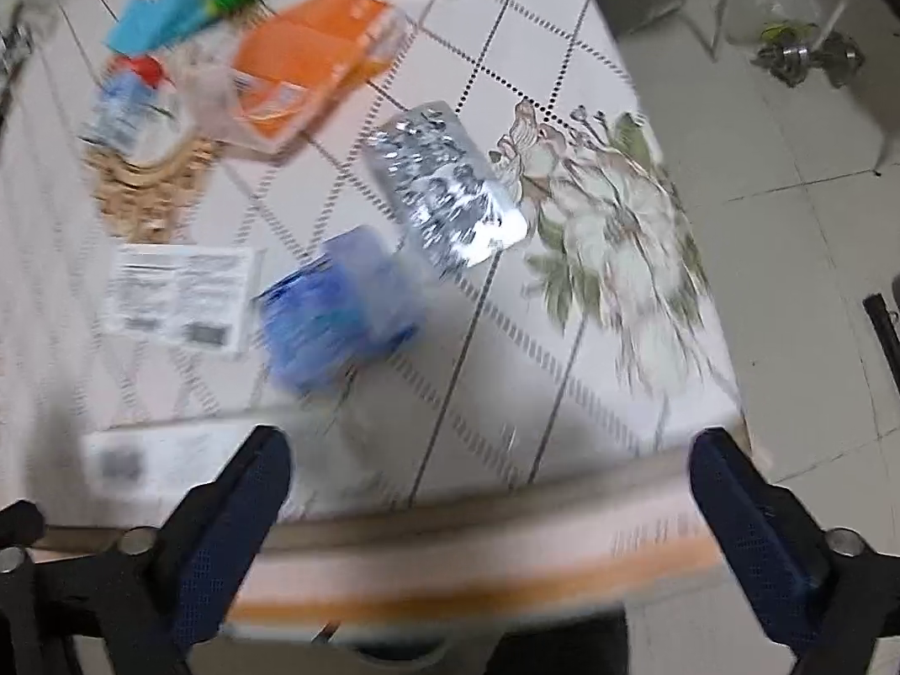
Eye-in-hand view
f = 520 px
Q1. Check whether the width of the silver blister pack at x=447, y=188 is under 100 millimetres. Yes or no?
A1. yes

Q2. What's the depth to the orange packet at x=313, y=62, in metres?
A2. 0.30 metres

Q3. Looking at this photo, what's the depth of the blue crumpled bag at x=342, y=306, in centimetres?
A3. 28 centimetres

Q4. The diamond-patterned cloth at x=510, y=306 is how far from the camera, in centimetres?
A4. 28 centimetres

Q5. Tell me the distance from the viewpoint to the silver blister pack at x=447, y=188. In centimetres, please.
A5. 31 centimetres

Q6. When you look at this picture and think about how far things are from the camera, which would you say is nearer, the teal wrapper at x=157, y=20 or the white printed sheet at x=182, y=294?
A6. the white printed sheet

